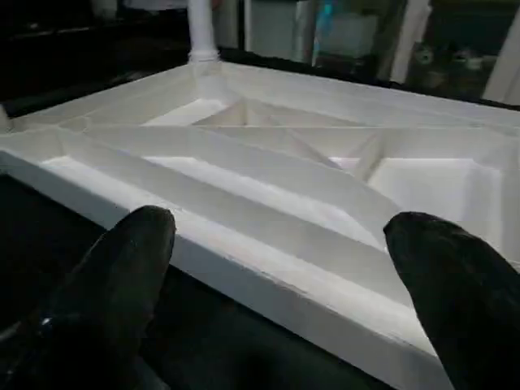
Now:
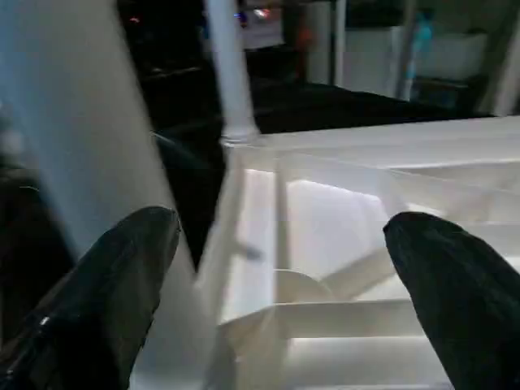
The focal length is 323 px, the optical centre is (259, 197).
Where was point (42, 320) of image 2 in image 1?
on the gripper
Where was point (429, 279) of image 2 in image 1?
on the gripper
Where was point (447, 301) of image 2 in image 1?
on the gripper
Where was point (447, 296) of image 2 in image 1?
on the gripper
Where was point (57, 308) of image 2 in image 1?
on the gripper
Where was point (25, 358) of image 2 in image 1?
on the gripper
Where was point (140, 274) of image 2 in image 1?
on the gripper
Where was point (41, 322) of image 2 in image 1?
on the gripper
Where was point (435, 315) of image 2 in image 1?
on the gripper
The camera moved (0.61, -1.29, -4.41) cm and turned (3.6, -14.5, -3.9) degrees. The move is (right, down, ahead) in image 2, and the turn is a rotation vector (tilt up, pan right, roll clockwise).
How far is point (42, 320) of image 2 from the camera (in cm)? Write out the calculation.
Same point in image 1: it moves with the camera, so can't triangulate
Depth by eye ≈ 5.6 cm
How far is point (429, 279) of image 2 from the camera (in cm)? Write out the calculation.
Same point in image 1: it moves with the camera, so can't triangulate
Depth by eye ≈ 7.8 cm
